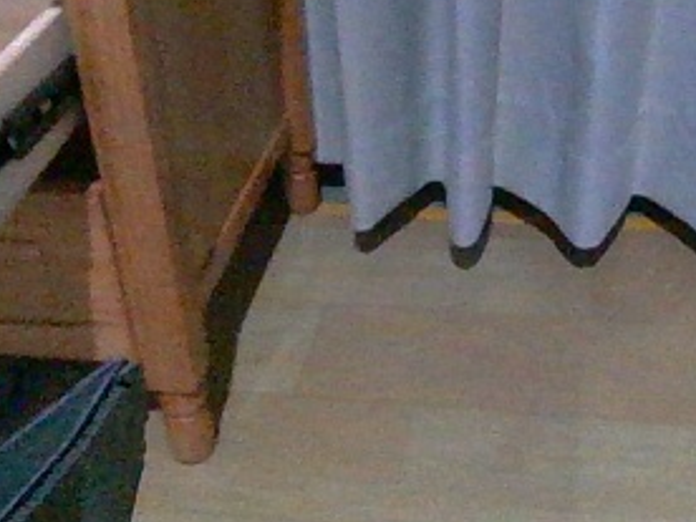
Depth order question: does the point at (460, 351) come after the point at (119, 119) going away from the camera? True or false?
true
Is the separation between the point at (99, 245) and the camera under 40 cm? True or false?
false
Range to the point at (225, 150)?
77.5 cm
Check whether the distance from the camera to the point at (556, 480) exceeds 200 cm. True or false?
false
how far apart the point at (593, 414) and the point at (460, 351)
13.3 cm
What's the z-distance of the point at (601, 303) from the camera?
93.8 cm
